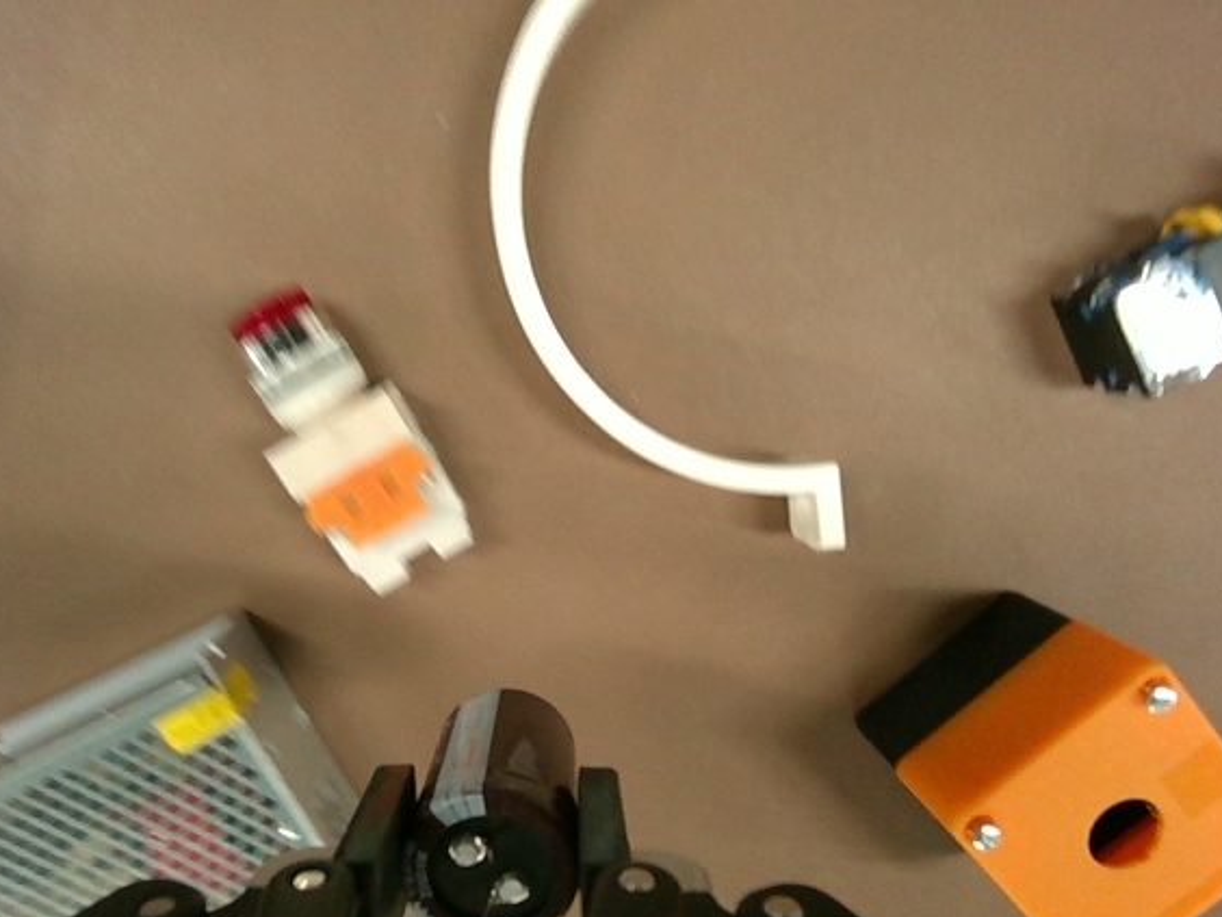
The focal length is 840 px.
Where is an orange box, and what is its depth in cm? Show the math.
Position in the image: (1060, 783)
Edge pixels: (977, 860), (1184, 687)
Apparent size = √((1184 − 977)² + (860 − 687)²) = 270 px
Real size ≈ 7.0 cm
Distance = focal length × real size / apparent size = 840 × 7.0 / 270 = 21.8 cm
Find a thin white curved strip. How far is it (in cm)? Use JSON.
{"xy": [568, 371], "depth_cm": 22.7}
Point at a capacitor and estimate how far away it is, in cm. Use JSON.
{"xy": [492, 814], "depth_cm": 13.5}
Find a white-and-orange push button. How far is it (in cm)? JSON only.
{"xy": [349, 460], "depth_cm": 22.0}
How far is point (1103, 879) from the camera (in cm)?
23.3
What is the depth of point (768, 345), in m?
0.250
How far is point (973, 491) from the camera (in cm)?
26.6
